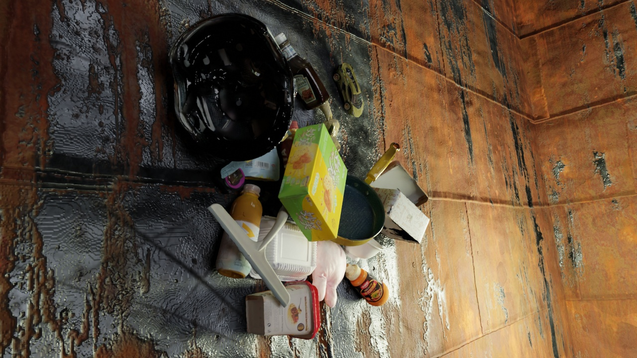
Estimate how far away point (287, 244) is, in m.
0.967
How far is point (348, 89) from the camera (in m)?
1.278
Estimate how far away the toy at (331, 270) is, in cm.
107.9
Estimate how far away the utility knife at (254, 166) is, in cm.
96.1
